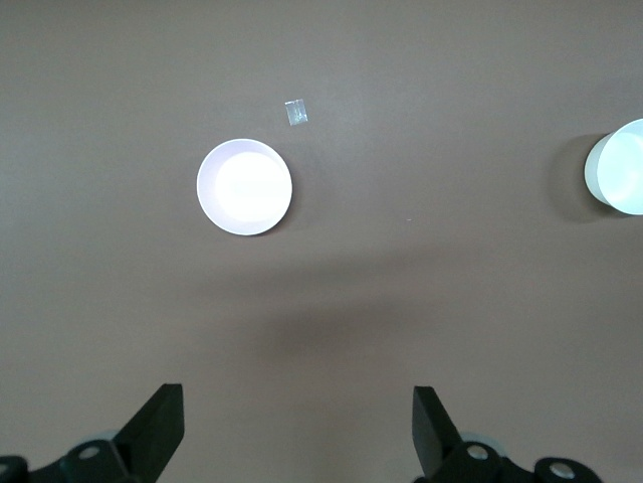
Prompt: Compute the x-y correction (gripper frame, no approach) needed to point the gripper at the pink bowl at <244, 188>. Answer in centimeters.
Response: The gripper should go 9.8 cm left and 10.7 cm up.

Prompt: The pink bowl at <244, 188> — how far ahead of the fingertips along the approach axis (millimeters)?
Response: It's 371 mm.

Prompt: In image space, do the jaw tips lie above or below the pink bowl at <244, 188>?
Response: The jaw tips appear below the pink bowl at <244, 188> in the image.

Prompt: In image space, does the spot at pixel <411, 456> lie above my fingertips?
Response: No.

